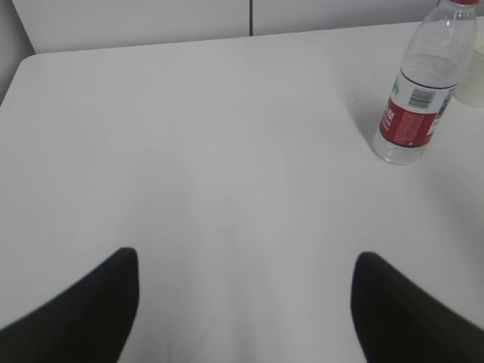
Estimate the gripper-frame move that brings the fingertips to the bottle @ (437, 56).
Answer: Right by 7.3 inches, up by 1.7 inches, forward by 11.0 inches
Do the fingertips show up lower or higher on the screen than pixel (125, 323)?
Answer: Higher
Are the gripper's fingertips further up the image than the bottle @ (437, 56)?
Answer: No
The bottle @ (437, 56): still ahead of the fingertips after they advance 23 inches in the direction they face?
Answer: No
